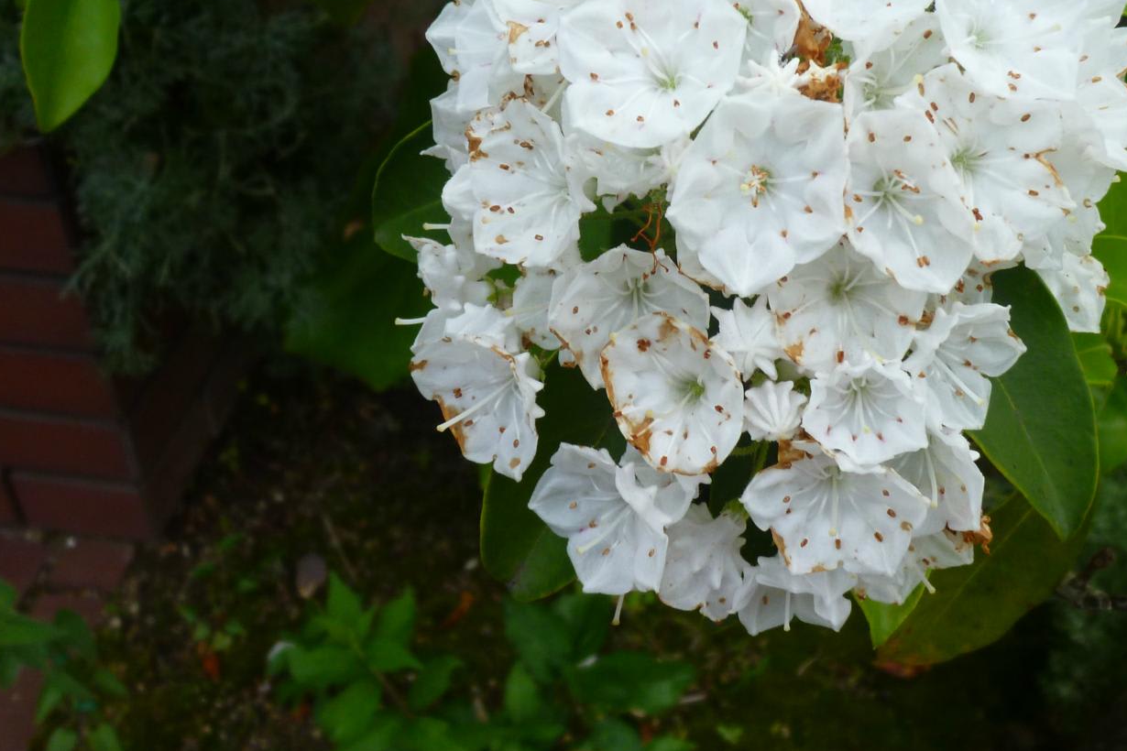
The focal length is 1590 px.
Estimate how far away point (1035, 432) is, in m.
0.222
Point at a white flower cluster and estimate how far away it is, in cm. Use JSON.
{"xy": [757, 198], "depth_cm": 19.4}
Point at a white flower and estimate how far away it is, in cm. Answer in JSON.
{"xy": [760, 188], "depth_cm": 19.4}
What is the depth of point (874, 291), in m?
0.199
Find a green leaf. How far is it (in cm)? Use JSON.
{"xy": [1044, 408], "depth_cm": 22.2}
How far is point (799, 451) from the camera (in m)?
0.201
